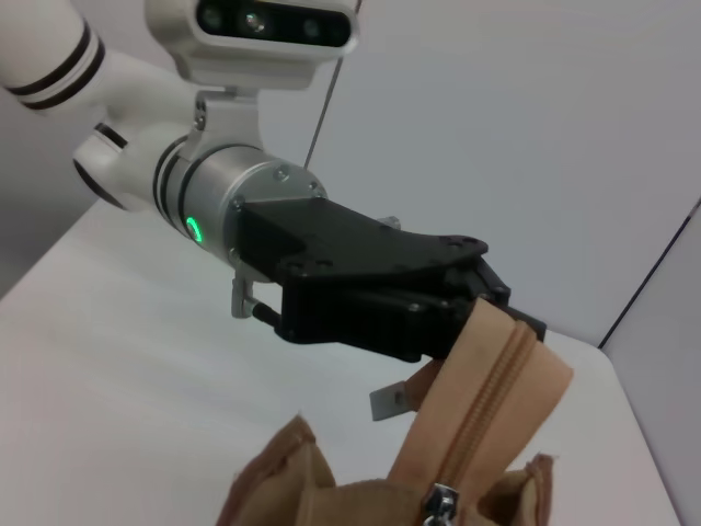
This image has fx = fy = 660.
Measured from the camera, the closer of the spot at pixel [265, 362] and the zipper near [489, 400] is the zipper near [489, 400].
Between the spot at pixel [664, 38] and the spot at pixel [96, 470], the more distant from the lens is the spot at pixel [664, 38].
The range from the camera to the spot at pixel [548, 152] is 668 mm.
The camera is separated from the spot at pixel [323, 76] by 650 mm.
